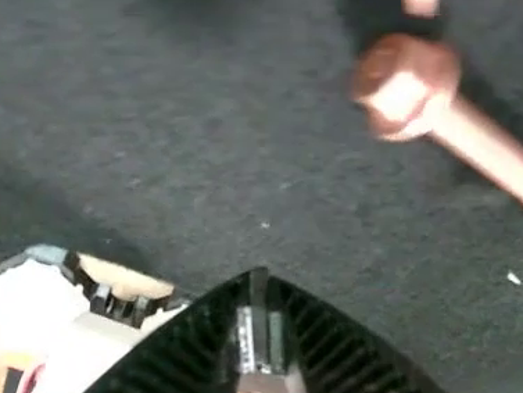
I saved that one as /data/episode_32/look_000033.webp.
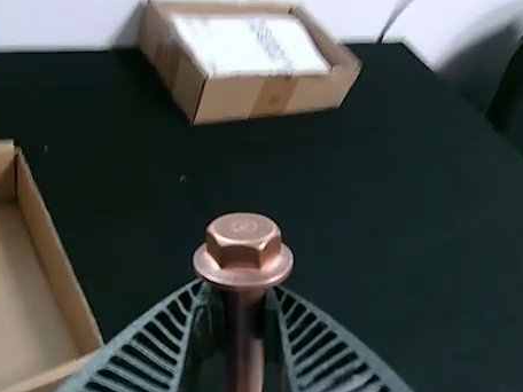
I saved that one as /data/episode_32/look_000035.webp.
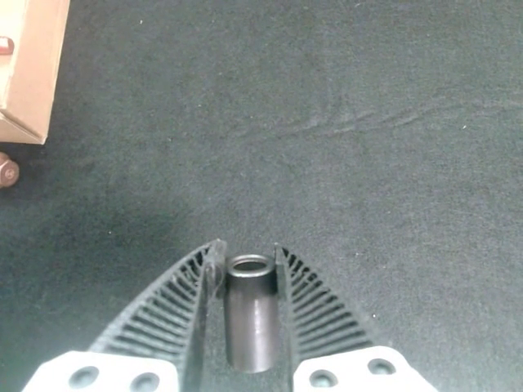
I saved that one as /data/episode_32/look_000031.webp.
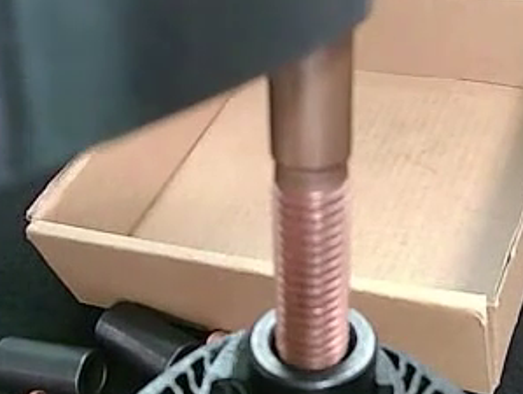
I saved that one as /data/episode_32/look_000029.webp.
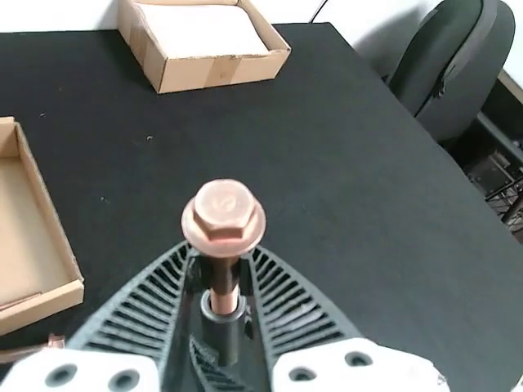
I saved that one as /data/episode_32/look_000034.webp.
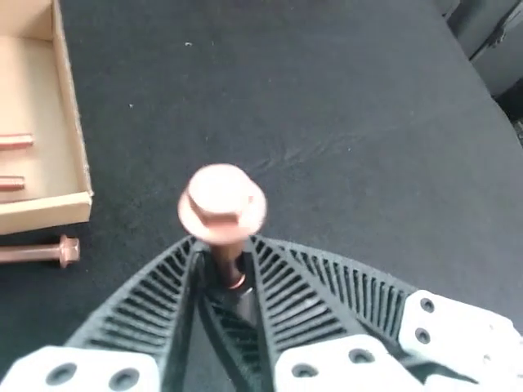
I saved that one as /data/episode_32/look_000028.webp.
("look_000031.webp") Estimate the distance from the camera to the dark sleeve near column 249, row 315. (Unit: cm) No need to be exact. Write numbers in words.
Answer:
thirteen centimetres
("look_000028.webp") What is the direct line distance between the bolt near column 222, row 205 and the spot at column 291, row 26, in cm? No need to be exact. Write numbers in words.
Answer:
thirty-three centimetres
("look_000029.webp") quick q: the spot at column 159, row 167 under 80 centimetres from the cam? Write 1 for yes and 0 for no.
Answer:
1
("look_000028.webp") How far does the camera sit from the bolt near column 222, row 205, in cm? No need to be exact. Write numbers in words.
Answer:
ten centimetres
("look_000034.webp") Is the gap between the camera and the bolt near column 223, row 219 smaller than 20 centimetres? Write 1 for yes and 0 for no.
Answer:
1
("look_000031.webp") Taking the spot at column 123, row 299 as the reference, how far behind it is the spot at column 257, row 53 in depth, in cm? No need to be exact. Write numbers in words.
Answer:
four centimetres
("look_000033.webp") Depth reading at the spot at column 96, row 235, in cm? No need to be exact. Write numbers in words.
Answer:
twenty-one centimetres
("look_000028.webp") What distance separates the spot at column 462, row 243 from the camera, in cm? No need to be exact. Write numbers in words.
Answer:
thirty-three centimetres
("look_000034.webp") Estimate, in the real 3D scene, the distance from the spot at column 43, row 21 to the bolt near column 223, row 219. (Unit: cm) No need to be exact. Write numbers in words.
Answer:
forty-six centimetres
